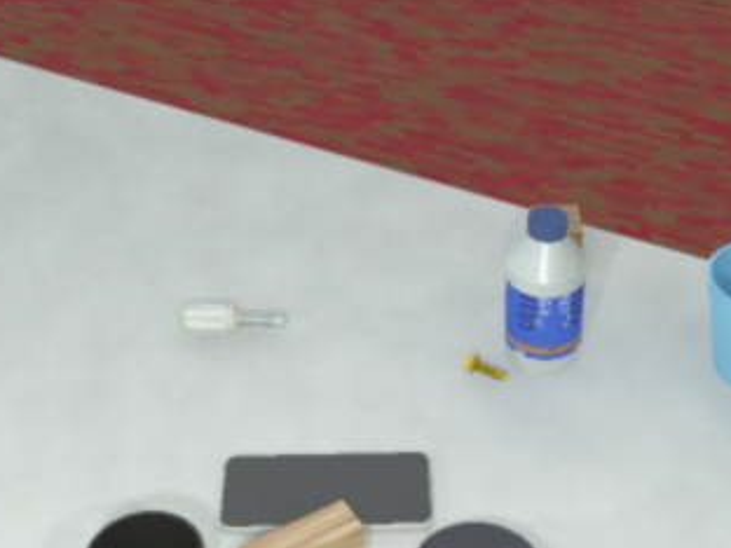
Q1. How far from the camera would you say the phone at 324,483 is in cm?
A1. 106.1cm

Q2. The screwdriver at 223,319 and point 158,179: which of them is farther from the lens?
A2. point 158,179

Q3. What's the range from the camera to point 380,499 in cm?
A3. 104.7cm

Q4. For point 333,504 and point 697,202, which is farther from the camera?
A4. point 697,202

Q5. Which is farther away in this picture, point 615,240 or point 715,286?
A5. point 615,240

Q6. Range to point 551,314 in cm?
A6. 112.1cm

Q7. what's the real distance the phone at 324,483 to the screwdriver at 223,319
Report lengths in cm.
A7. 19.6cm

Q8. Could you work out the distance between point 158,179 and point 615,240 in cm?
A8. 43.4cm

